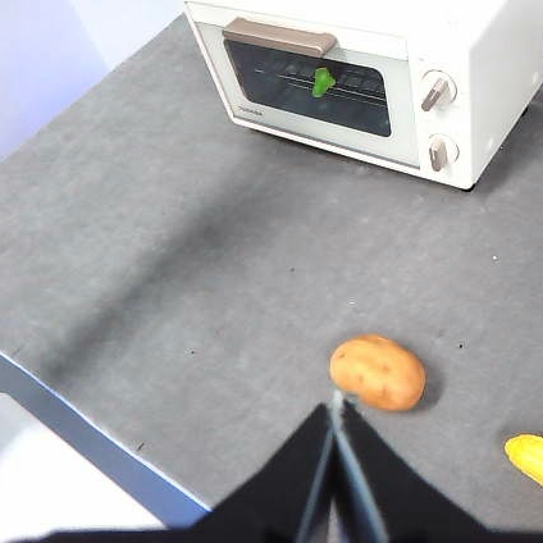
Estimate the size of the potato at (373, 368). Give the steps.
Actual size ≈ 8.7 cm
Edges: (338, 347), (421, 397)
Size in the image = √((421 − 338)² + (397 − 347)²) = 97 px
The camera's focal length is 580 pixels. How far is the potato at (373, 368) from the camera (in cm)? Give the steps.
Distance from the camera = focal length × actual size / size in the image = 580 × 8.7 / 97 = 52.0 cm
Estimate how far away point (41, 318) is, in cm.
69.0
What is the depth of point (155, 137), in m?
0.849
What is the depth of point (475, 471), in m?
0.495
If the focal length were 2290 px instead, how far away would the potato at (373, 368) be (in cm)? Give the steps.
Distance from the camera = focal length × actual size / size in the image = 2290 × 8.7 / 97 = 205.4 cm
